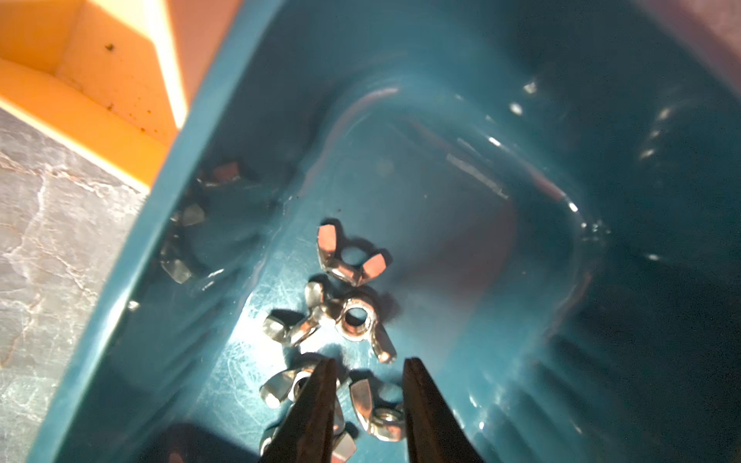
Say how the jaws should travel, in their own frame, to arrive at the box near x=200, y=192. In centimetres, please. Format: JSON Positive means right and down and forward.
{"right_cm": -3.9, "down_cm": -6.8, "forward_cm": -0.5}
